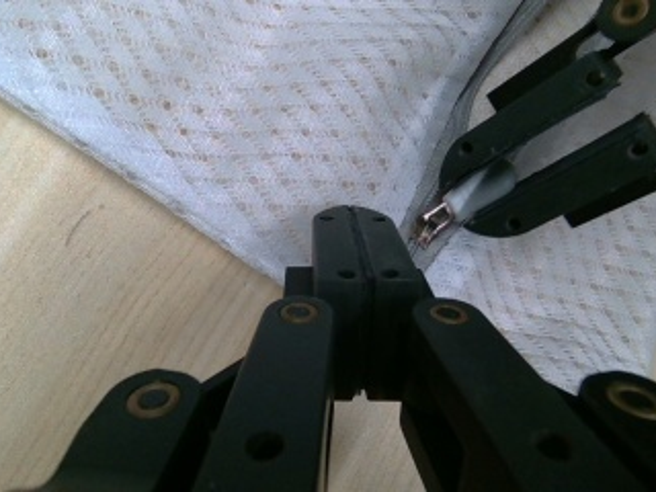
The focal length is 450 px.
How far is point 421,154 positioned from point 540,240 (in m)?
0.042

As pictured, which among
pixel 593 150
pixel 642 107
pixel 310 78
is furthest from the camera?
pixel 642 107

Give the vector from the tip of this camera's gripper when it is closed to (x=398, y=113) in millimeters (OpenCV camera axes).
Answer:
(11, -37, 7)

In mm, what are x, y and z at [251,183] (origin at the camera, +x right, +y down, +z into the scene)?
(-19, -15, 108)

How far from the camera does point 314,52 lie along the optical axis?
11.5 centimetres

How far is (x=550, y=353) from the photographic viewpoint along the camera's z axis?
124 mm

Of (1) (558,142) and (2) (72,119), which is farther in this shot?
(1) (558,142)

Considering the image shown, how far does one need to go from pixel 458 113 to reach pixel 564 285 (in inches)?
2.25

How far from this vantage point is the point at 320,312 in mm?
63

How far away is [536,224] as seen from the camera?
9.9cm

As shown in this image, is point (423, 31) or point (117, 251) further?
point (423, 31)

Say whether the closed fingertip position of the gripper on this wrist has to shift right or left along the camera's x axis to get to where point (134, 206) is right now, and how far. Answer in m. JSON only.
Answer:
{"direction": "left", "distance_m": 0.052}

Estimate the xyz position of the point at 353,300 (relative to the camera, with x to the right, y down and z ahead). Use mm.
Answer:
(4, 8, 65)

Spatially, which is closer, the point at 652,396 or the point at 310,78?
the point at 652,396

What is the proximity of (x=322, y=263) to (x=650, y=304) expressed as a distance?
0.387ft

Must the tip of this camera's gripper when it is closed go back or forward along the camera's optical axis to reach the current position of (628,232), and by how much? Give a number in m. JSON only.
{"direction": "forward", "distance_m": 0.022}

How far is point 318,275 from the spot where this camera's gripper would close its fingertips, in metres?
0.046

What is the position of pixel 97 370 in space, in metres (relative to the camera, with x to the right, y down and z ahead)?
(-0.051, 0.027, 0.097)

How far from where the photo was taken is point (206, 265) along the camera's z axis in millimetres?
105

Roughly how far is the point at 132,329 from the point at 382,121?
0.080 m

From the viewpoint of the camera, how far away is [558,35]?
132 mm

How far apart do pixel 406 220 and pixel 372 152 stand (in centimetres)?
2.0

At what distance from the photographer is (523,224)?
100mm

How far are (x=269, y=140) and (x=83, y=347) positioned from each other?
64mm

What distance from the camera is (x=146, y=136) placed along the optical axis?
102 millimetres

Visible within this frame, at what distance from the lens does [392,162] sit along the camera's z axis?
0.117m

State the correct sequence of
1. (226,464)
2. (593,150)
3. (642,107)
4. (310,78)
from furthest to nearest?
(642,107), (310,78), (593,150), (226,464)
